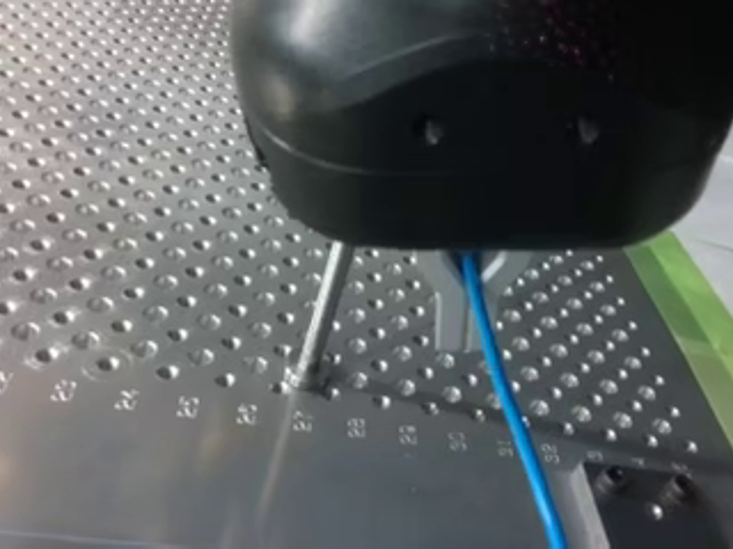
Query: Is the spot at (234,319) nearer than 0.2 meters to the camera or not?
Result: no
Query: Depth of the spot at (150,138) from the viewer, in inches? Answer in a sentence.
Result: The camera sees the spot at (150,138) at a depth of 15.0 inches.
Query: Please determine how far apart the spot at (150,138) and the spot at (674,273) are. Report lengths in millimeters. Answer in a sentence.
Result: distance from the spot at (150,138) to the spot at (674,273) is roughly 314 millimeters
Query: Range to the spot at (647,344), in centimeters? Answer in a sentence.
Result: The estimated depth of the spot at (647,344) from the camera is 34.8 centimeters.
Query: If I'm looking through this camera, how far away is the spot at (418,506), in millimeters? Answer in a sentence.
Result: The distance from the camera to the spot at (418,506) is 237 millimeters.
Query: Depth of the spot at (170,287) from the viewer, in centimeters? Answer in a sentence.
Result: The spot at (170,287) has a depth from the camera of 29.7 centimeters.
